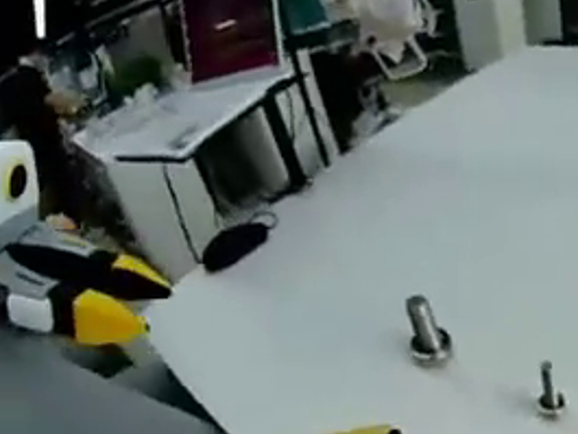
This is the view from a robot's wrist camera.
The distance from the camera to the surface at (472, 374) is 13.8 inches.
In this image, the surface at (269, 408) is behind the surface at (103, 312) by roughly 5.6 inches.
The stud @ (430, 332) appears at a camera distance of 14.4 inches.
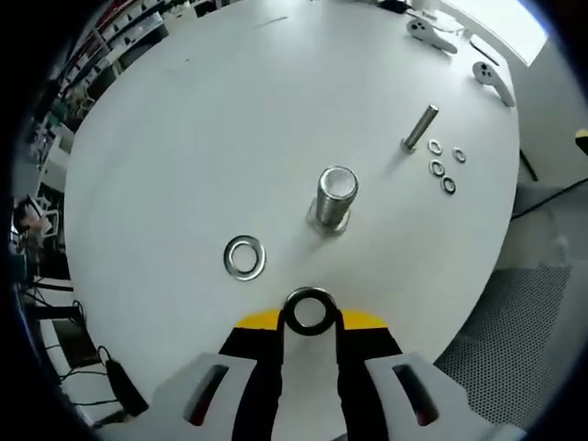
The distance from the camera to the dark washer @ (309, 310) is 5.6 inches.
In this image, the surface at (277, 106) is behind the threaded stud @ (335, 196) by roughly 3.6 inches.
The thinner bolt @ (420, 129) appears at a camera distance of 5.3 inches.
